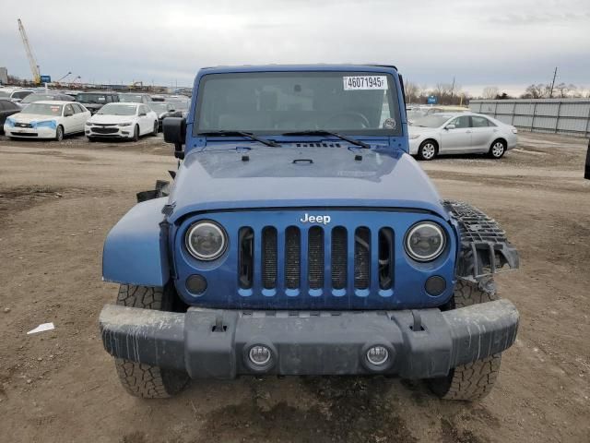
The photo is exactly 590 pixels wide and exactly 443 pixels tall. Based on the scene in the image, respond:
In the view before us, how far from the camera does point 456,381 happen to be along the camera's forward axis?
285 centimetres

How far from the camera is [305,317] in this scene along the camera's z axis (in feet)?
7.55

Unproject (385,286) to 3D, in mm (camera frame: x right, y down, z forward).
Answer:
(461, 330, 2453)

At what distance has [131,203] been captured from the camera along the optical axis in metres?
8.12

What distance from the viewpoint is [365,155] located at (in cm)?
331

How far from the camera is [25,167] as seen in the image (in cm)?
1158

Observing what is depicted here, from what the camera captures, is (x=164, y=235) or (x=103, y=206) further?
(x=103, y=206)

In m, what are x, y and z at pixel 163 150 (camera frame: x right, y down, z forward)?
(-4.39, -2.35, 16.12)

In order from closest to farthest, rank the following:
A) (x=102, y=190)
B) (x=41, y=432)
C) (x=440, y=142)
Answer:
(x=41, y=432), (x=102, y=190), (x=440, y=142)

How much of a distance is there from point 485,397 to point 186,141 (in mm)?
2800

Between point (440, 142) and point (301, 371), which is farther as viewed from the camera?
point (440, 142)

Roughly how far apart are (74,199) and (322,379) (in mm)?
6724

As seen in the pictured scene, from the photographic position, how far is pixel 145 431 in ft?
9.04

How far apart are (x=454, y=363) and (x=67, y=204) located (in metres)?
7.44

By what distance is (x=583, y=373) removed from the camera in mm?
3396

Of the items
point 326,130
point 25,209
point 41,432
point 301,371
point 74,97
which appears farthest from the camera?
point 74,97

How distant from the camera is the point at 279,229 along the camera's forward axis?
2377 millimetres

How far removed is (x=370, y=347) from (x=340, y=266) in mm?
444

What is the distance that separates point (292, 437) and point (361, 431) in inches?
15.7

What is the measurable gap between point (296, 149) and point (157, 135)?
1846 cm

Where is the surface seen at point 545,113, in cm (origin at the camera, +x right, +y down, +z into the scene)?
(1746, -749, 3369)

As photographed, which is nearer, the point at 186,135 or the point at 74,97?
the point at 186,135

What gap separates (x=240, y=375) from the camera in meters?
2.28
